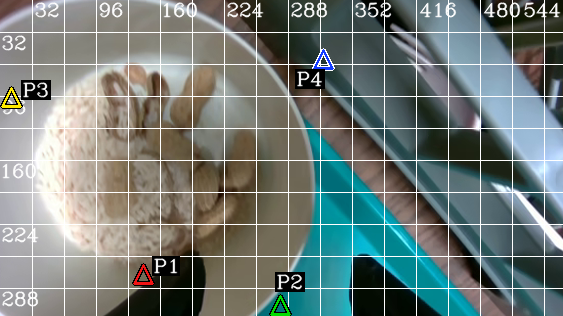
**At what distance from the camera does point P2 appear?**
16.8 cm

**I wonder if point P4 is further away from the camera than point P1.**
Nope

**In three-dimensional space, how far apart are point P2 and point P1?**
6.8 cm

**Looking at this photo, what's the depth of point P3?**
11.0 cm

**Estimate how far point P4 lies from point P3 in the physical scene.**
10.6 cm

